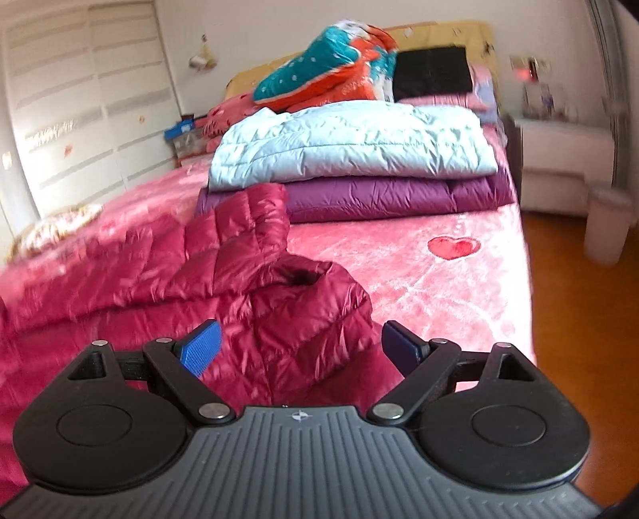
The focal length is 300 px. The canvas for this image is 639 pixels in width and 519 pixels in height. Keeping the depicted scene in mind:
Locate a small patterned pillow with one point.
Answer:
(56,230)

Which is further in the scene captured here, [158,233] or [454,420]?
[158,233]

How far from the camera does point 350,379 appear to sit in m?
0.17

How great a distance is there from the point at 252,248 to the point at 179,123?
8.498ft

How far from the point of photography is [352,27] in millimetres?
986

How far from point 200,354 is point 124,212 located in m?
0.99

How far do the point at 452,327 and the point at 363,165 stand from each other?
0.808 ft

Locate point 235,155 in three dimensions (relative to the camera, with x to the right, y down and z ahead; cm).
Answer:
(-12.7, -17.2, 44.1)

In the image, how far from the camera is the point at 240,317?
0.819 ft

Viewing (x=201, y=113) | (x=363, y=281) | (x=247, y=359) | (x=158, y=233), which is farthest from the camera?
(x=201, y=113)

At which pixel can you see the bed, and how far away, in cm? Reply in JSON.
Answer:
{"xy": [459, 288], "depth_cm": 24.6}

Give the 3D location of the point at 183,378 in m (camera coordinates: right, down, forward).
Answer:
(-0.035, 0.030, 0.069)

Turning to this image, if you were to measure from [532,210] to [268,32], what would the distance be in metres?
2.03

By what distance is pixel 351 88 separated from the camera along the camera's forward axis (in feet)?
3.59

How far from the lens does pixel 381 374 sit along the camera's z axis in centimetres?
16.0

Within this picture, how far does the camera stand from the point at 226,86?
207.6 cm

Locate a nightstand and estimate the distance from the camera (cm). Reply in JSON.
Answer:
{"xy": [559, 160], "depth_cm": 89.7}

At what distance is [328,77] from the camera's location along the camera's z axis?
1076 millimetres

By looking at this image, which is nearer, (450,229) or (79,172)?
(450,229)

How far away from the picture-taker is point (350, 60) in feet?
3.26
